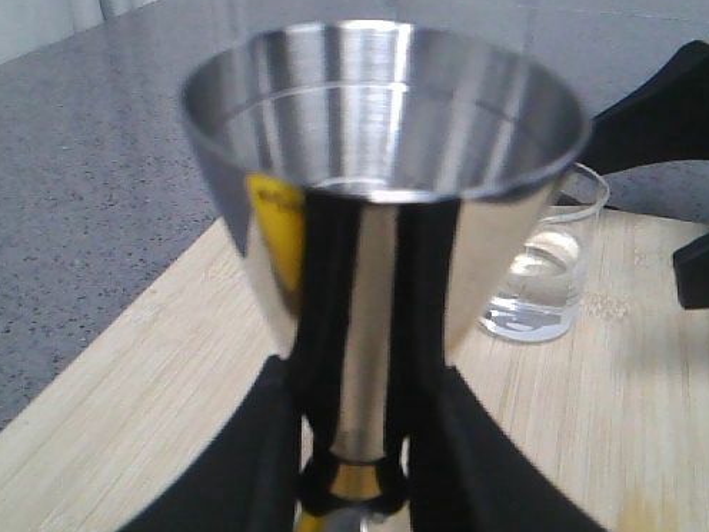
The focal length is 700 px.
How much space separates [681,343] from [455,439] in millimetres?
226

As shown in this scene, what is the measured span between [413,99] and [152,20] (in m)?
0.684

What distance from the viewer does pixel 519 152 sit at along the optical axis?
0.321ft

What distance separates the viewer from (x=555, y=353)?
0.911 ft

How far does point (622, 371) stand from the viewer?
0.885ft

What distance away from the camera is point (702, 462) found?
0.772 ft

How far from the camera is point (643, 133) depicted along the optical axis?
1.017 ft

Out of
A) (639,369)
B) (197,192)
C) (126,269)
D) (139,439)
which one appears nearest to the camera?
(139,439)

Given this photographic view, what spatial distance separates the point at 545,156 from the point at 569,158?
14 mm

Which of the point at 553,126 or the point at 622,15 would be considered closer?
the point at 553,126

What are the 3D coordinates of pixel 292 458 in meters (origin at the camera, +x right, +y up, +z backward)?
(-0.007, -0.022, -0.084)

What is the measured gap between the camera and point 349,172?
0.354ft

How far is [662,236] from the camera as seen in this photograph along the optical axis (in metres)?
0.342

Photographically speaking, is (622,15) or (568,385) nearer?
(568,385)

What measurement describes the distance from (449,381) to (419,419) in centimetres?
1.1

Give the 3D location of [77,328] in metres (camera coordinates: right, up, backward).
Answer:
(-0.122, -0.027, -0.318)

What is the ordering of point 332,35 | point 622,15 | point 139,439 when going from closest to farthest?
1. point 332,35
2. point 139,439
3. point 622,15

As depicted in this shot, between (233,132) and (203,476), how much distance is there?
0.140 ft

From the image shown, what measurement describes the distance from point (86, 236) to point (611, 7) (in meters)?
0.618

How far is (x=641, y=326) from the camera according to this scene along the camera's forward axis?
0.951 feet

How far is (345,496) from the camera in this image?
0.115m

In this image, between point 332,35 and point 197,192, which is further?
point 197,192

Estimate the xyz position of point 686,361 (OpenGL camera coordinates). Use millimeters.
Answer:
(127, -36, -273)
